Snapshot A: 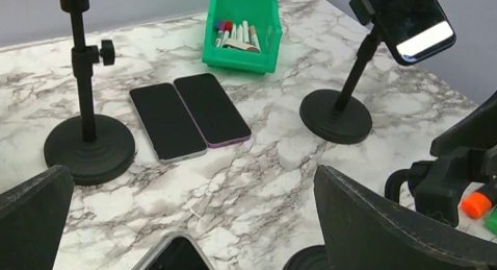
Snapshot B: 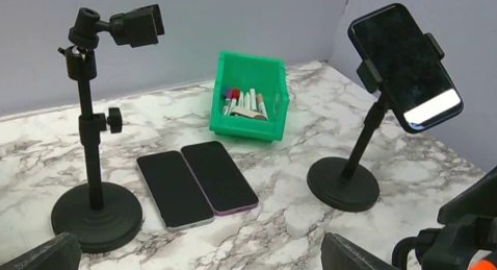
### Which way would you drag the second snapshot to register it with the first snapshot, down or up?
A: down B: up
B

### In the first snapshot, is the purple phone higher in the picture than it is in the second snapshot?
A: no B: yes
B

